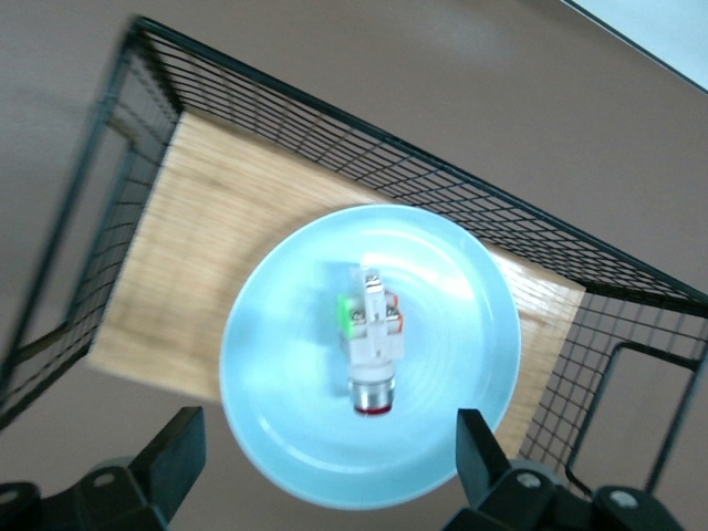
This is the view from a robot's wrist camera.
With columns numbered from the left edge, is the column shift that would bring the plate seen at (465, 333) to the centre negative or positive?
Negative.
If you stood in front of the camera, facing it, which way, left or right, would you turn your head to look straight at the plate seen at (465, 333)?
Left.
